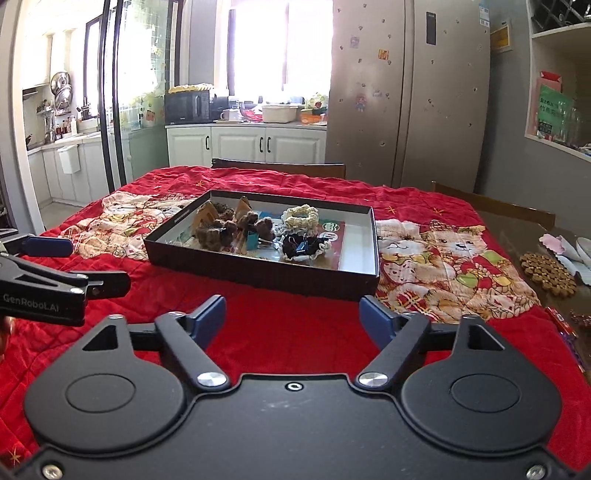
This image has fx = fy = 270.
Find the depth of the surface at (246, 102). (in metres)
2.091 metres
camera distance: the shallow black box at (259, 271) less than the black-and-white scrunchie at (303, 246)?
Yes
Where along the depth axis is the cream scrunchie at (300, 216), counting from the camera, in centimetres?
46.1 centimetres
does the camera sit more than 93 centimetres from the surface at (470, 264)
No
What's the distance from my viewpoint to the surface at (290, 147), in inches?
74.2 inches
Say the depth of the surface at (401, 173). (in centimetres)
143.4 centimetres
